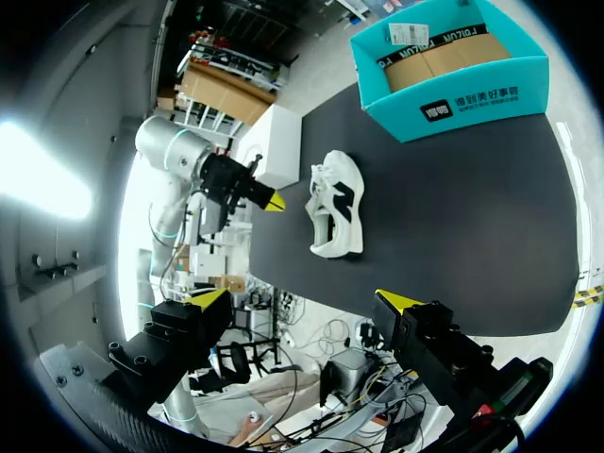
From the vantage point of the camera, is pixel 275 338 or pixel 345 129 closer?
pixel 345 129

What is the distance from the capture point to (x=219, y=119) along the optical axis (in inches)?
169.42

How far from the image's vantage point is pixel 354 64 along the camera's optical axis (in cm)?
164.8

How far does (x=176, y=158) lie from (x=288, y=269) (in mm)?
526

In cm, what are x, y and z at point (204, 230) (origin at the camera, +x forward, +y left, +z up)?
(225.0, 122.2, -10.0)

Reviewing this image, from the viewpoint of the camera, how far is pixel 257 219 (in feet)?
3.204

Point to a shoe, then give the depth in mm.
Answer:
(335, 209), 445 mm

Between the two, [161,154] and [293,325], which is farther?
[293,325]

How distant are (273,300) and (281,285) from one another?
1.471 metres

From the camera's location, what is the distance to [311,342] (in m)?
1.602

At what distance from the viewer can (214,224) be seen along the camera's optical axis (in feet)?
6.053

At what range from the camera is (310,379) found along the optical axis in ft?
4.014

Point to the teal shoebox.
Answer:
(453, 79)

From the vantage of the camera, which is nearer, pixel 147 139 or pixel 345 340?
pixel 147 139

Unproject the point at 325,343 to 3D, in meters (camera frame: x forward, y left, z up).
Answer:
(1.476, -0.182, -1.025)

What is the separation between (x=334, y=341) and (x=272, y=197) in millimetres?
1457

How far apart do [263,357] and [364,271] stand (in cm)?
250.6

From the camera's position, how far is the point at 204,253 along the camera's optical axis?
3.669 metres

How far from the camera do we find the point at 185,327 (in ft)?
0.214
